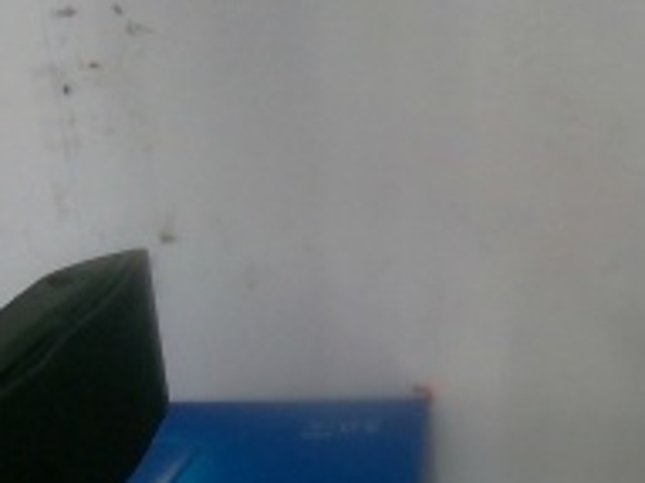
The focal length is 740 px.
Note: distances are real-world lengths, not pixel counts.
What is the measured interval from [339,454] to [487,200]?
122mm

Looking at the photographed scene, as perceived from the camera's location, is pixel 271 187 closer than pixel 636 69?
No

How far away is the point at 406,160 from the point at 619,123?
9.0 cm

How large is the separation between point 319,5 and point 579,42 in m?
0.107

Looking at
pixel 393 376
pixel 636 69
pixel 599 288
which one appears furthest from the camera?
pixel 393 376

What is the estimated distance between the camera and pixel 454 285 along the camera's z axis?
32.1 centimetres

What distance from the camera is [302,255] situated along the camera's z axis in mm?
331

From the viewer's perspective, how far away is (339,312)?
1.095ft

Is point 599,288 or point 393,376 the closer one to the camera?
point 599,288

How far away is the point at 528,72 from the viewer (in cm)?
29.5

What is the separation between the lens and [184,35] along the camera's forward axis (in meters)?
0.319

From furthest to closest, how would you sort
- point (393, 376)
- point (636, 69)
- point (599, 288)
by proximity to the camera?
point (393, 376) > point (599, 288) > point (636, 69)

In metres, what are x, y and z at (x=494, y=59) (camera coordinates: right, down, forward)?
(0.071, -0.075, 0.297)

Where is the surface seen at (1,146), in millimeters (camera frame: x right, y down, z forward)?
(-140, -42, 345)

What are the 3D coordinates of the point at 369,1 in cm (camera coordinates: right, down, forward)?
(2.0, -9.8, 30.1)

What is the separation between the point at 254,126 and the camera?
322mm

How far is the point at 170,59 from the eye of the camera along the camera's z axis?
0.322m

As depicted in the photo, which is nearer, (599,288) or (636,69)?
(636,69)

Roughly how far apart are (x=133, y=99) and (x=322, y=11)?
90 mm

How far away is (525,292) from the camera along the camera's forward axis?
316mm

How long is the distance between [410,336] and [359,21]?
0.138m

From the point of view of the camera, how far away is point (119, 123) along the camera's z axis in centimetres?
33.3

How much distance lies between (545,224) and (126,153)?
0.607ft
